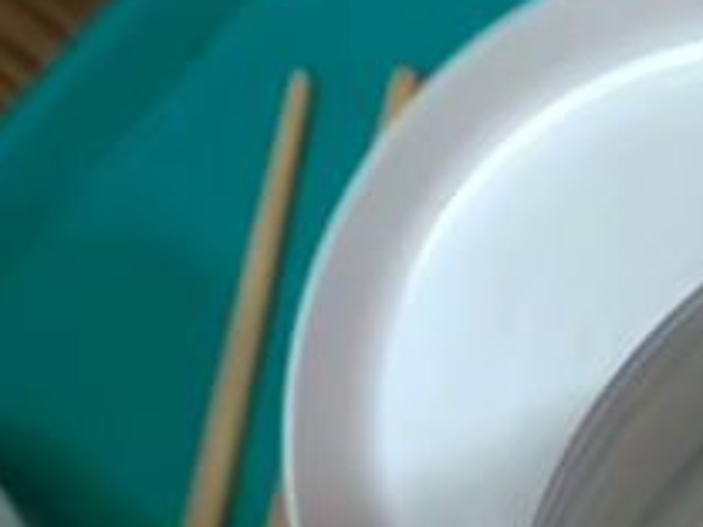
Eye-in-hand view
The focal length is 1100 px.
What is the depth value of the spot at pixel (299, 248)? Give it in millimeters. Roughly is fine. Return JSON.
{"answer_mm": 231}
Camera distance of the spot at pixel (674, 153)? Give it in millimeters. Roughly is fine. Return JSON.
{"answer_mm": 213}
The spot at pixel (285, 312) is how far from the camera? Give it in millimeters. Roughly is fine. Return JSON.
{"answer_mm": 226}
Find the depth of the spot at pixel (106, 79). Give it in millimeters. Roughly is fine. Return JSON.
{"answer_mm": 244}
